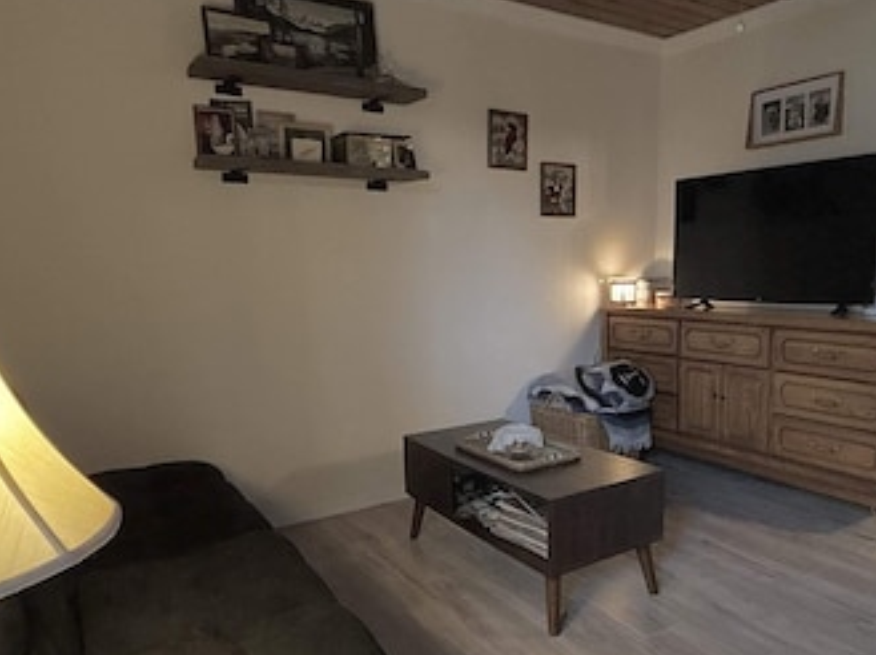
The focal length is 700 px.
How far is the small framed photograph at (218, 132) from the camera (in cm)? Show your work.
Endpoints: (193, 128), (251, 128)
Actual size: about 22.3 cm
Apparent size = 251 - 193 = 58 px
Distance from the camera = focal length * actual size / apparent size = 700 * 22.3 / 58 = 269.1 cm
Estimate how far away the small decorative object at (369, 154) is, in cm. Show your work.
Endpoints: (330, 149), (415, 153)
Actual size: about 36.0 cm
Apparent size = sqrt((415 - 330)^2 + (153 - 149)^2) = 85 px
Distance from the camera = focal length * actual size / apparent size = 700 * 36.0 / 85 = 296.5 cm
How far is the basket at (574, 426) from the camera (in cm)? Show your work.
Endpoints: (530, 412), (609, 439)
Actual size: about 39.8 cm
Apparent size = sqrt((609 - 530)^2 + (439 - 412)^2) = 83 px
Distance from the camera = focal length * actual size / apparent size = 700 * 39.8 / 83 = 335.7 cm
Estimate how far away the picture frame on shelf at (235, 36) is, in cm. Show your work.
Endpoints: (202, 33), (270, 33)
Actual size: about 26.1 cm
Apparent size = 270 - 202 = 68 px
Distance from the camera = focal length * actual size / apparent size = 700 * 26.1 / 68 = 268.7 cm
